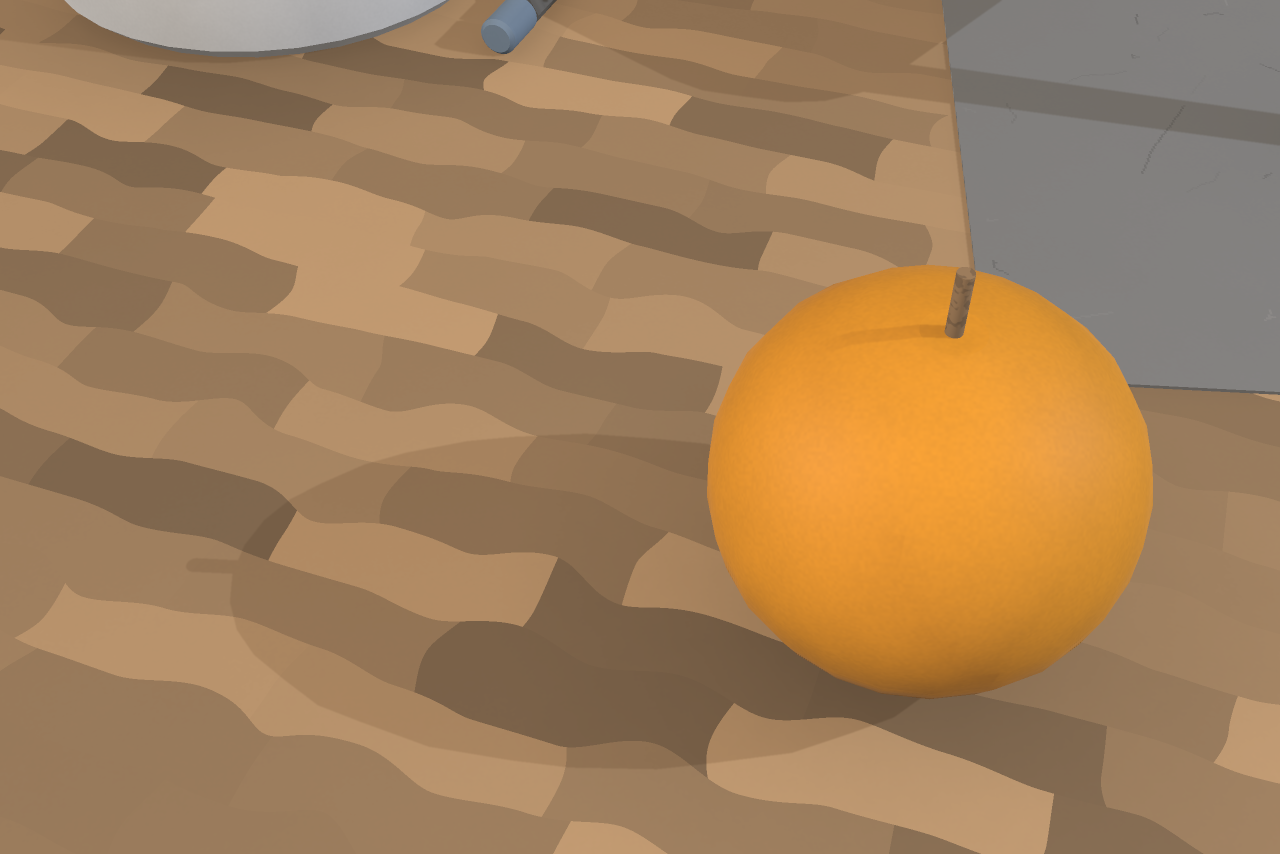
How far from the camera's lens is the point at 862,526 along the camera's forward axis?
0.600 ft

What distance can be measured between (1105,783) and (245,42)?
0.821ft

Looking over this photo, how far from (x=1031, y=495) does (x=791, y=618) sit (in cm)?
3.7

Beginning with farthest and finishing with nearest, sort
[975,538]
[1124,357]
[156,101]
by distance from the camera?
[156,101] → [1124,357] → [975,538]

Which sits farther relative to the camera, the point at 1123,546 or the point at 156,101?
the point at 156,101

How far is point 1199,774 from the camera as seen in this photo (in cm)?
21.0

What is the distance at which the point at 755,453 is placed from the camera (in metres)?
0.19

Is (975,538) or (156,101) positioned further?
(156,101)

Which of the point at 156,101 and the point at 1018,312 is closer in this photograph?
the point at 1018,312

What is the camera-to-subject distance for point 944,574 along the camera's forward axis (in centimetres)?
18.2

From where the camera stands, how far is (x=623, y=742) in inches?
8.44

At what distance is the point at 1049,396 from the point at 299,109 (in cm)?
20.7

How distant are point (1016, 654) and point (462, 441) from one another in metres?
0.11

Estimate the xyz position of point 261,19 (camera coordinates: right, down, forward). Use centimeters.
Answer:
(-8.8, -9.5, 33.4)

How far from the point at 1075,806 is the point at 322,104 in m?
0.23

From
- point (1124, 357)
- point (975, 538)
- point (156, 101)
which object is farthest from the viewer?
point (156, 101)

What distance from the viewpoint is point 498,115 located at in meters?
0.33

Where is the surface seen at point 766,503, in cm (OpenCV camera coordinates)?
(1.7, 1.0, 19.2)

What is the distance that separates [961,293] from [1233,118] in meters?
0.18

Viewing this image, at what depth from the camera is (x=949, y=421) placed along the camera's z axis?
18.2 cm

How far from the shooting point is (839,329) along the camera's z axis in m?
0.19

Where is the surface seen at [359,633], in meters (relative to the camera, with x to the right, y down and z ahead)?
(-0.045, 0.033, 0.228)

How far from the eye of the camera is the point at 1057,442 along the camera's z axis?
0.600ft
